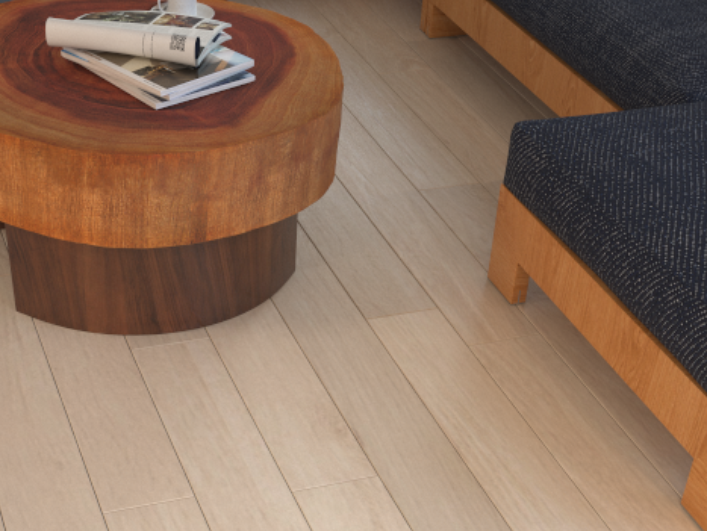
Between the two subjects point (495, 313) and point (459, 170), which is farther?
point (459, 170)

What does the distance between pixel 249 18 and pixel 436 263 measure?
0.70 m

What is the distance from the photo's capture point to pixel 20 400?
2.66 m

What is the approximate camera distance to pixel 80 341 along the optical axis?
113 inches

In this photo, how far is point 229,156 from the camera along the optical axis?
268 cm

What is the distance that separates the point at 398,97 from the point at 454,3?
15.4 inches

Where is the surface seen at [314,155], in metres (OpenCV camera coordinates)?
(-0.08, -0.22, 2.85)

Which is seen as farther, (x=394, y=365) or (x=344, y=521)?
(x=394, y=365)

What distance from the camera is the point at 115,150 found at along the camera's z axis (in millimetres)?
2625

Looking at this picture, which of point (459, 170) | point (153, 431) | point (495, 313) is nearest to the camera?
point (153, 431)

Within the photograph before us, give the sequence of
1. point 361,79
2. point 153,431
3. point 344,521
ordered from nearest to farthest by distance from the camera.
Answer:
point 344,521, point 153,431, point 361,79

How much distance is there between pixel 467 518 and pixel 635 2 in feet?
5.37

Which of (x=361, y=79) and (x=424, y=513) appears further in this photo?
(x=361, y=79)

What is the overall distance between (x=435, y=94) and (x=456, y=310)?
1.20m

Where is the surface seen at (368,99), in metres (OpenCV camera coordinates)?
(0.04, -0.46, 4.04)

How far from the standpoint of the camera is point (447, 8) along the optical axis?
4321 mm

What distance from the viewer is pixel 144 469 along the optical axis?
2.49 metres

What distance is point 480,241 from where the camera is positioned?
334 centimetres

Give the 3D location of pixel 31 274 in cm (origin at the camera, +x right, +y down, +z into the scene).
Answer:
(-69, 2, 287)

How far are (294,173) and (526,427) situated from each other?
2.30 feet

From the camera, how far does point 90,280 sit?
2.83 metres

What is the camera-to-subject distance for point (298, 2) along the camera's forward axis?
4698 mm

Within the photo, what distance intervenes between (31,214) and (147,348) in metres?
0.36
